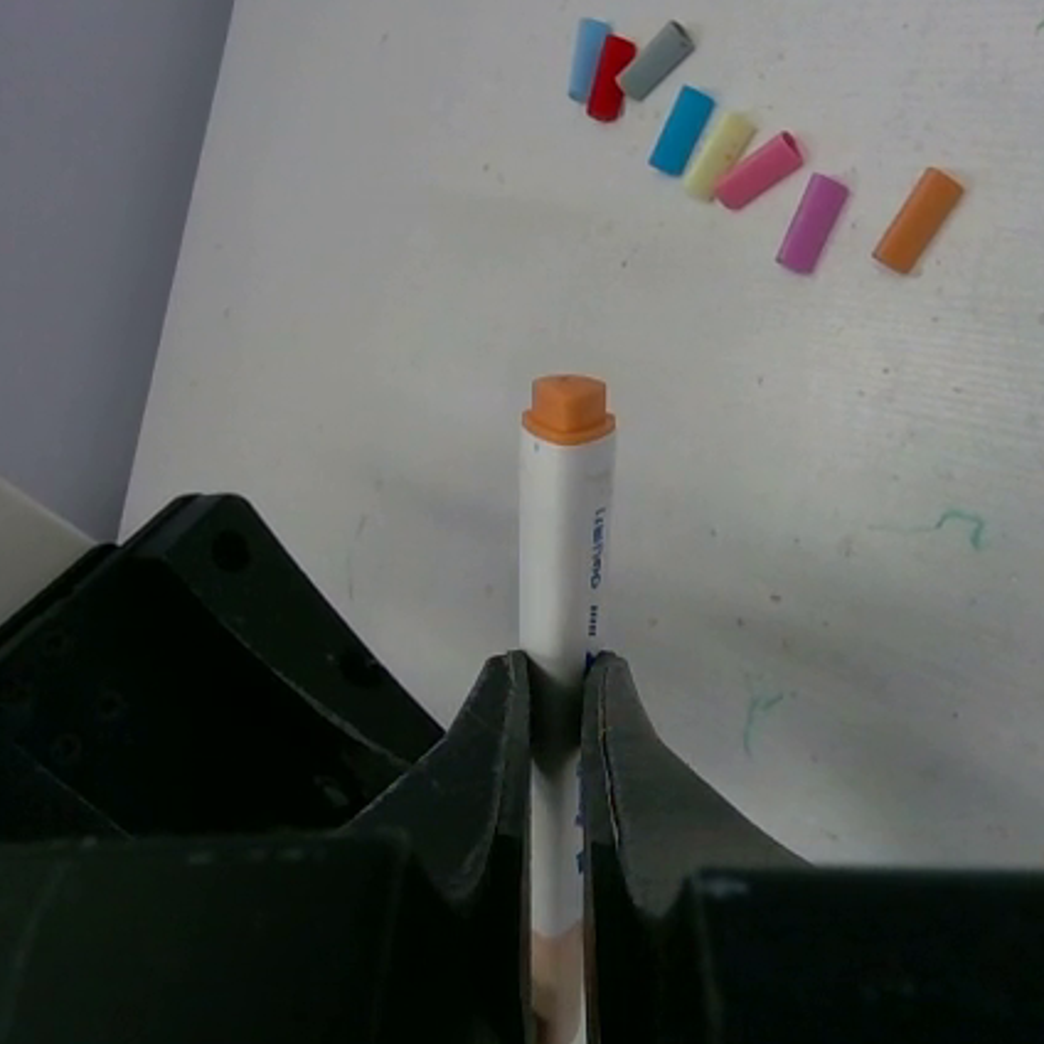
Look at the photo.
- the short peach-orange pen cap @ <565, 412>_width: 1 centimeter
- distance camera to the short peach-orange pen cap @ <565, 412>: 12 centimeters
